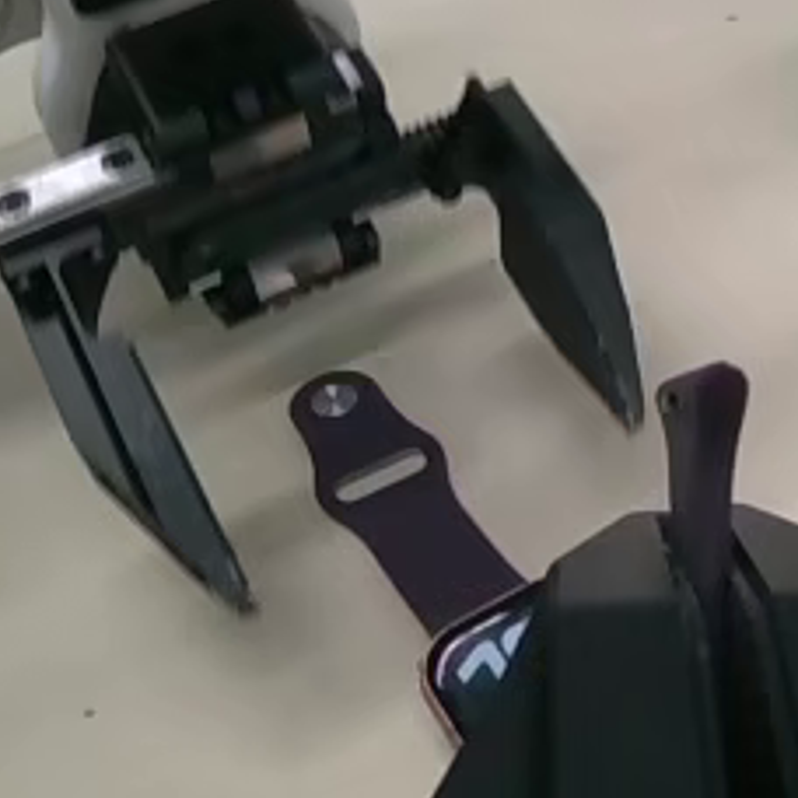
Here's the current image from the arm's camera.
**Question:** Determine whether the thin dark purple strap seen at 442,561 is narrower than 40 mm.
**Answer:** Yes

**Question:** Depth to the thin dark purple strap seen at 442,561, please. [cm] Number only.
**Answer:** 25.3

